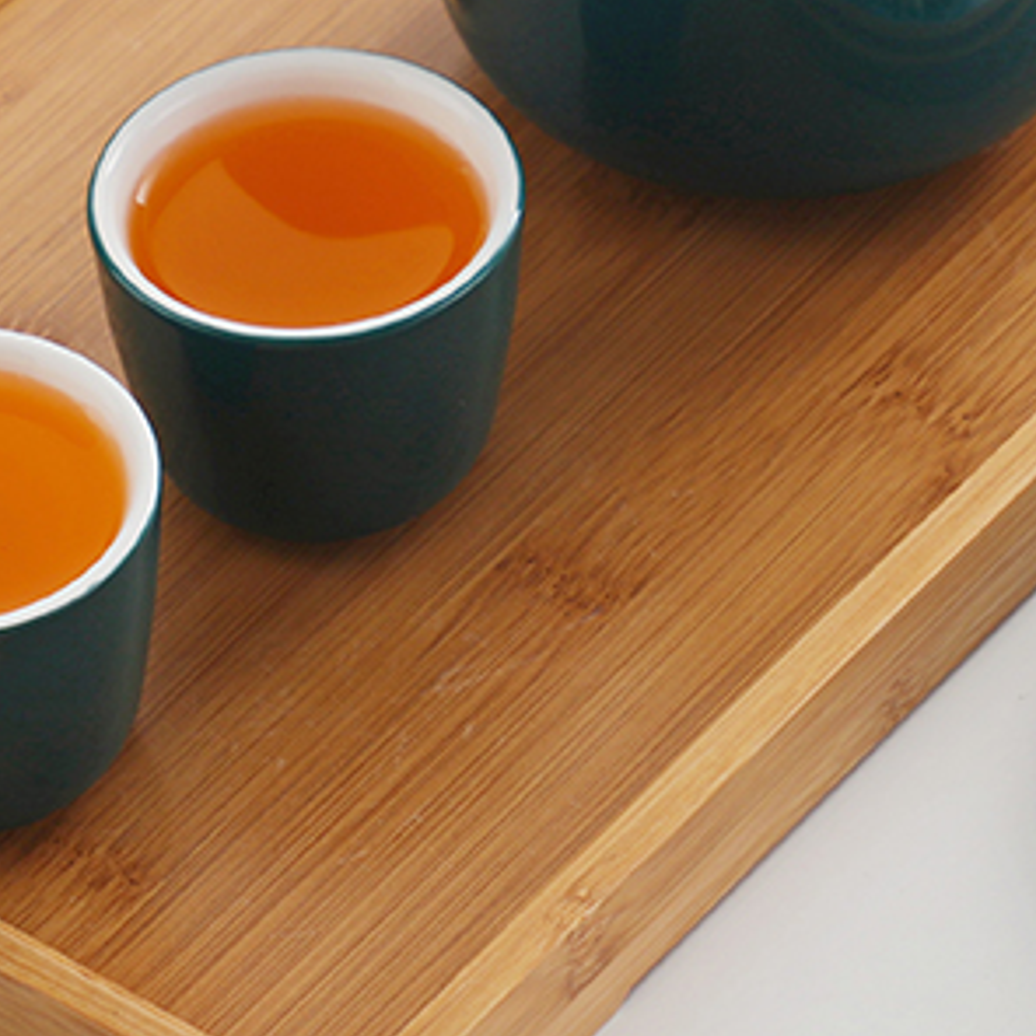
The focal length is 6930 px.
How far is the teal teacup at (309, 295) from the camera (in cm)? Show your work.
Opposite edges: (305, 47), (305, 541)
Physical size ≈ 7.9 cm
Size in the image = 541 − 47 = 494 px
Depth = focal length × physical size ÷ size in the image = 6930 × 7.9 ÷ 494 = 110.8 cm
